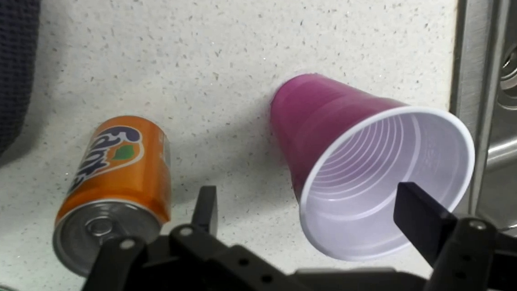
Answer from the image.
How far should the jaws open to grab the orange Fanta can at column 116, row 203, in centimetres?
5.6

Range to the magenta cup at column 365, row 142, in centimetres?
23.3

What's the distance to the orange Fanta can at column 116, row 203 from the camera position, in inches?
6.2

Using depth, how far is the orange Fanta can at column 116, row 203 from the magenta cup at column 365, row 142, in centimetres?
16.7

